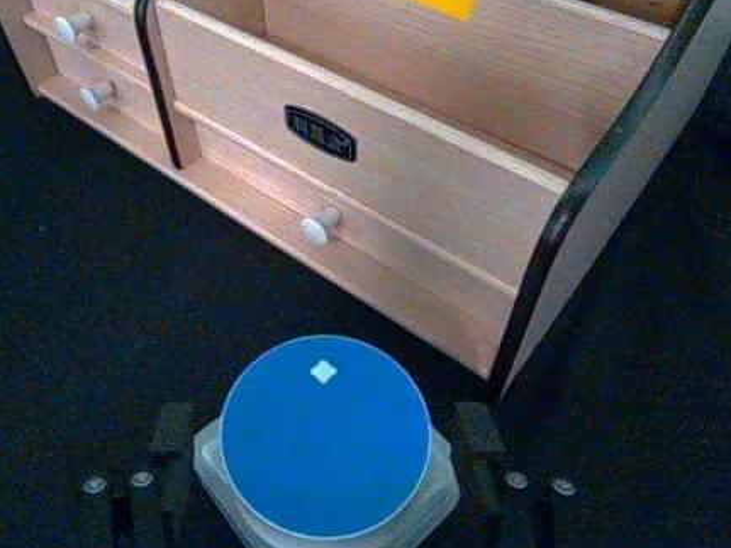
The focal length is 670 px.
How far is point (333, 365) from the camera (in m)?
0.173
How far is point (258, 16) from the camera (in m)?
0.292
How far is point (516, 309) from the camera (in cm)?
18.5
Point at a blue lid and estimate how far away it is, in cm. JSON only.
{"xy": [324, 419], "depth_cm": 16.4}
